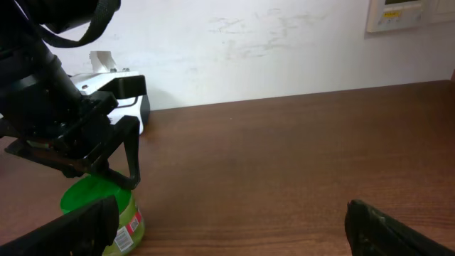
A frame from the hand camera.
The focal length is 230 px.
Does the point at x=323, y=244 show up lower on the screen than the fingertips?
Yes.
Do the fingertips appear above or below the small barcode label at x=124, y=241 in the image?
The fingertips appear above the small barcode label at x=124, y=241 in the image.
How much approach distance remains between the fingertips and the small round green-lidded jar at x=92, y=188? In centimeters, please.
12.6 centimeters or so.
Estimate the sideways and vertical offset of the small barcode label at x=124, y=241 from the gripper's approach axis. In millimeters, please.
To line the gripper up with the small barcode label at x=124, y=241 in its own frame, it should move 113 millimeters to the left and 150 millimeters down.
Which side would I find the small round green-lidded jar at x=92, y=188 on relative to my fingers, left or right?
Left, judging by the image.
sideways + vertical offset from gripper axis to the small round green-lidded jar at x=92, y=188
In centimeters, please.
The gripper should go 14.5 centimeters to the left and 9.4 centimeters down.
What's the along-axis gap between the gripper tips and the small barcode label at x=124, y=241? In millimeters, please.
106 millimeters in the pointing direction.
